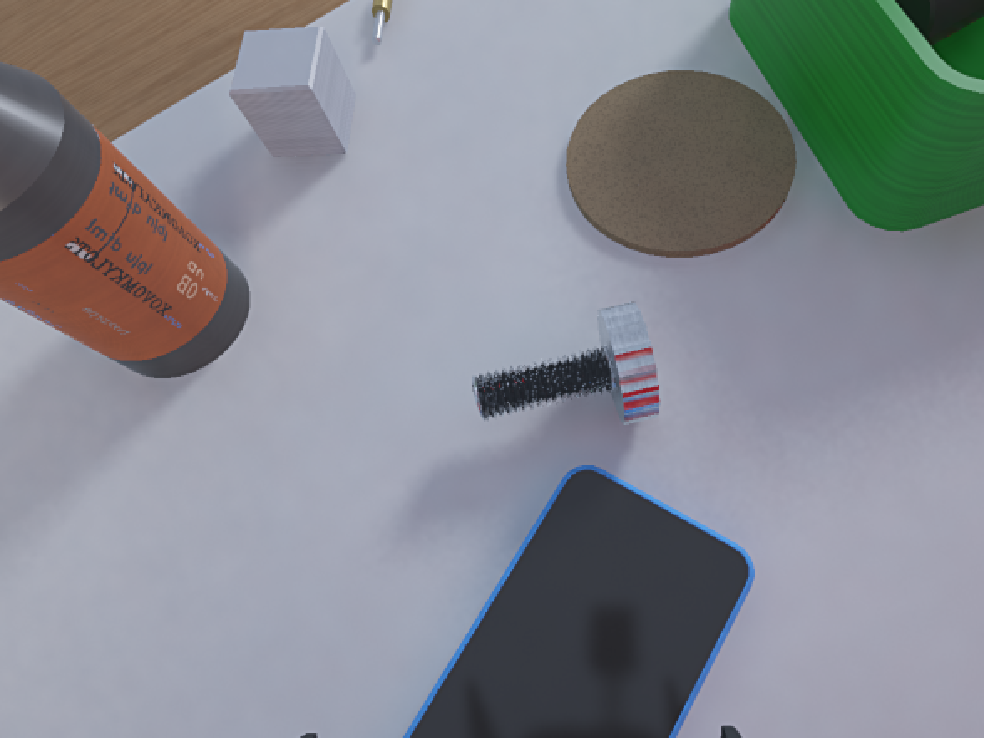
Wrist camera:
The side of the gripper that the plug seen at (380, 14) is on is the left.
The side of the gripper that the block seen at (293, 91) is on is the left.
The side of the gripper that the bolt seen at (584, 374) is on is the right.
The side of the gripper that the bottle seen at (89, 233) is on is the left.
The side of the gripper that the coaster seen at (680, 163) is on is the right.
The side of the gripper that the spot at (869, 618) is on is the right.
